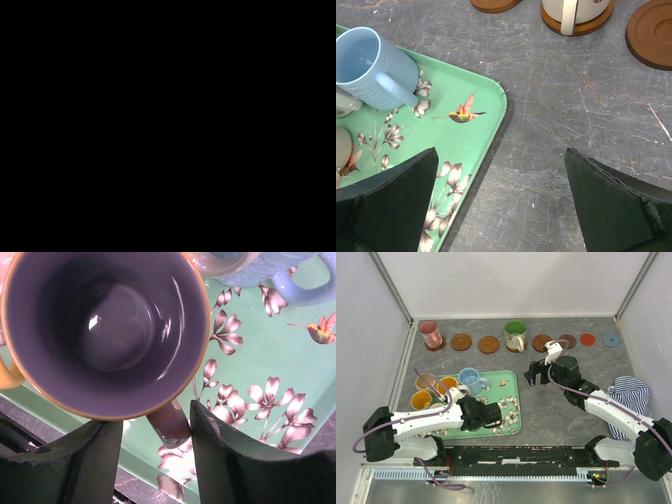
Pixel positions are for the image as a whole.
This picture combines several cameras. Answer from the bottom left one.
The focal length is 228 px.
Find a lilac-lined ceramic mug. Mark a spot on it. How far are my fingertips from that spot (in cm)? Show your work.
Where the fingertips would meet: pixel (154, 407), depth ≈ 14.9 cm
Lilac-lined ceramic mug: pixel (110, 331), depth ≈ 11.5 cm
Forward = object depth - fingertip depth = 11.5 - 14.9 = -3.4 cm
Right of the fingertips ≈ -2.2 cm
Down from the fingertips ≈ -4.3 cm
Total distance = √(forward² + right² + down²) = √((-3.4)² + (-2.2)² + (-4.3)²) = 5.9 cm
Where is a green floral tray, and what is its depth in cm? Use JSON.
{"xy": [289, 357], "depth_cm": 25.0}
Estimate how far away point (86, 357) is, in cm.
11.6
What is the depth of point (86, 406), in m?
0.095
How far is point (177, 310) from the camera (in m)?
0.103
